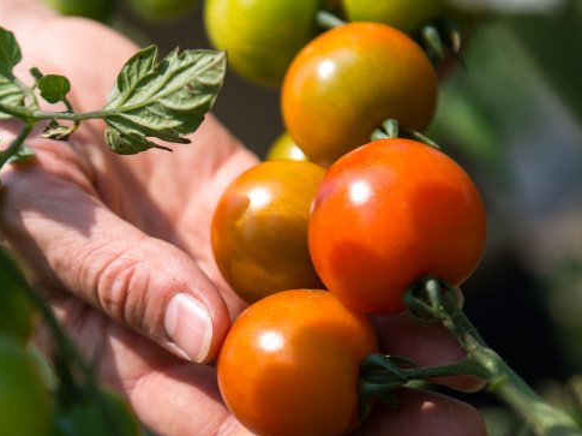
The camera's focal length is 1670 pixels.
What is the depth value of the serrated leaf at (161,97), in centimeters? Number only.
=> 38.9
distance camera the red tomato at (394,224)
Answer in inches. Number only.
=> 16.0
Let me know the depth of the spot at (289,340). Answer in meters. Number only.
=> 0.418
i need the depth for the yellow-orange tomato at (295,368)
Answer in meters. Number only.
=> 0.417
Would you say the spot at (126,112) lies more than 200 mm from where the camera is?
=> yep
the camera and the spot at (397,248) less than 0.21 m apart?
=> nope
